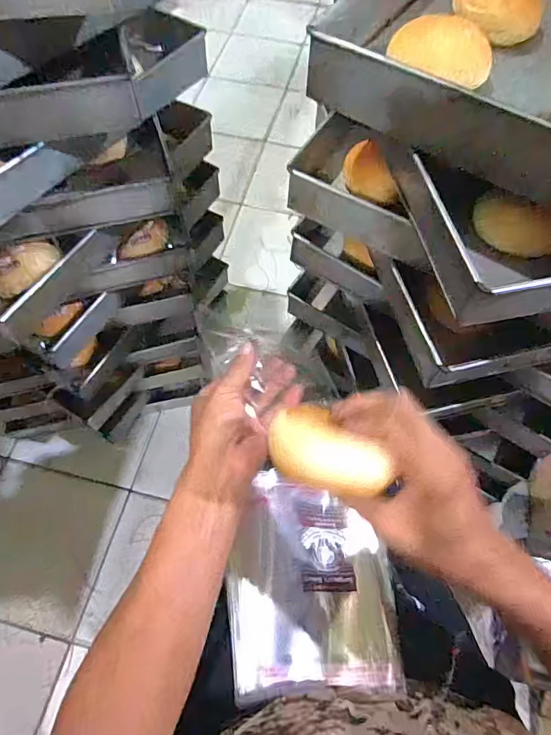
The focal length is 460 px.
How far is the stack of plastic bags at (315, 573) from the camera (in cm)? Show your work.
Edges: (270, 469), (270, 699)
Real size ≈ 24.3 cm
Size in pixels = 699 - 469 = 230 px
Distance = focal length · real size / size in pixels = 460 · 24.3 / 230 = 48.6 cm
